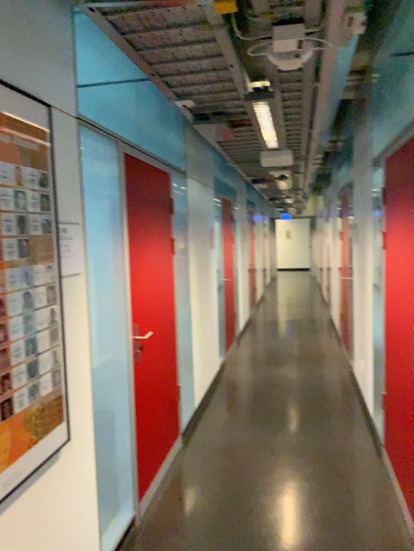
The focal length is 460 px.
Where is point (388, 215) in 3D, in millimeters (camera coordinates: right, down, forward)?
(1117, -333, 2834)

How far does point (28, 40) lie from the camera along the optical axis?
1620 millimetres

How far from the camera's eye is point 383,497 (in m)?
2.81

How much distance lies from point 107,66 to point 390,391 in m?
3.40

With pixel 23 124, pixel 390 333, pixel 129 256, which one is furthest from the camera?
pixel 390 333

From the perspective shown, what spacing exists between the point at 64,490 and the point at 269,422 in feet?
8.19

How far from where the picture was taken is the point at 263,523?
261 centimetres

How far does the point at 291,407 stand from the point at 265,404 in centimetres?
25

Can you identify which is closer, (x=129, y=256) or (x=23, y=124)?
(x=23, y=124)

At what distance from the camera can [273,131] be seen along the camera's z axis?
273cm

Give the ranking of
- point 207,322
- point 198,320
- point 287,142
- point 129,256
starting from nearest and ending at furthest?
point 129,256
point 287,142
point 198,320
point 207,322

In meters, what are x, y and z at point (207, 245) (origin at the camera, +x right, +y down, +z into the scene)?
(0.01, -0.25, 4.73)

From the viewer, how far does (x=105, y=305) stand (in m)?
2.38

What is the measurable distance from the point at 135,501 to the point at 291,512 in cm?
91

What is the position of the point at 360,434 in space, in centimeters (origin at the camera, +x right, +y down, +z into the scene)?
(123, 132, 368)

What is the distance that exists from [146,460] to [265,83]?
88.7 inches

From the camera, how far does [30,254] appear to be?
1.57 metres

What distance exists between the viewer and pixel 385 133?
359 cm

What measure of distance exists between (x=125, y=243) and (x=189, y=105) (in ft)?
2.65

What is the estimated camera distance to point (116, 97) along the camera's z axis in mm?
3916

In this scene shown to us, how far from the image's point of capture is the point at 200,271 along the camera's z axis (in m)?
4.45

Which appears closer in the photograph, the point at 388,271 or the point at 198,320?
the point at 388,271

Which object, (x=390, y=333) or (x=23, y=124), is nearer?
(x=23, y=124)
